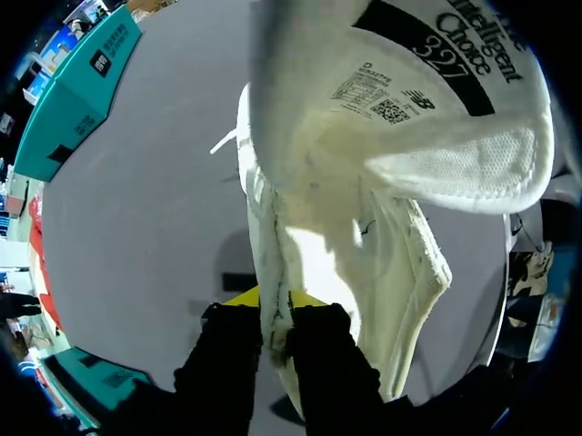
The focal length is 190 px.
- the spot at pixel [159, 237] depth estimate: 165mm
- the spot at pixel [207, 193] depth estimate: 169mm
- camera-to-spot at pixel [207, 151] distance: 173mm
